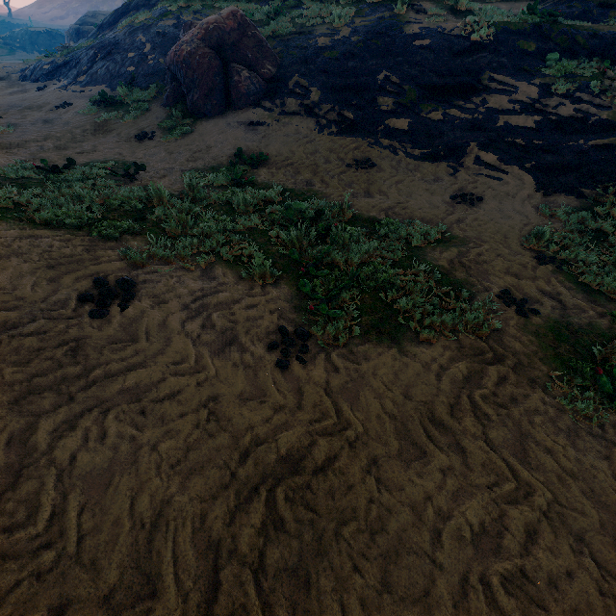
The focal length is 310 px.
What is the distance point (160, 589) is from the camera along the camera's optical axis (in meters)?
1.69

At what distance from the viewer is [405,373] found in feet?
10.1

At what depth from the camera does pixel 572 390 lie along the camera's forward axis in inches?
118

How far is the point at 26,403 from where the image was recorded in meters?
2.29

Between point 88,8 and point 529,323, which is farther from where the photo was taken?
point 88,8

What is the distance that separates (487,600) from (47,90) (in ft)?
73.4

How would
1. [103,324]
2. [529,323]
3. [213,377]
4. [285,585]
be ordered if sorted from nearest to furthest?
[285,585], [213,377], [103,324], [529,323]

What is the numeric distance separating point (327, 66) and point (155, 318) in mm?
11359

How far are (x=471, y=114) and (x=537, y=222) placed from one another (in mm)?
4264

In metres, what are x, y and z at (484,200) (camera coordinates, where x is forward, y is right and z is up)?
(6.68, 3.83, 2.33)

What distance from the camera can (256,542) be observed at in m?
1.90

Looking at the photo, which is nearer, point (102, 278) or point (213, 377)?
point (213, 377)

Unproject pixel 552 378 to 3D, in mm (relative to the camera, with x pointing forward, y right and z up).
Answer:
(3162, 2515, -726)

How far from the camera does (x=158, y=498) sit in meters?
2.00

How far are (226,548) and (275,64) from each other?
548 inches

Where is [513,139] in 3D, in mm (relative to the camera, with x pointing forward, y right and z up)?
(7676, 5121, 4210)

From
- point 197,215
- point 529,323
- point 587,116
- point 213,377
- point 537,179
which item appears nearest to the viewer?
point 213,377

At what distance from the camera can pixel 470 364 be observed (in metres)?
3.21

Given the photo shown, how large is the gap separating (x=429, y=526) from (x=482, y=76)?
38.2 ft

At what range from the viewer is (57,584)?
1628mm

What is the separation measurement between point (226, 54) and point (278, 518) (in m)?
13.5

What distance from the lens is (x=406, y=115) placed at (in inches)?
349
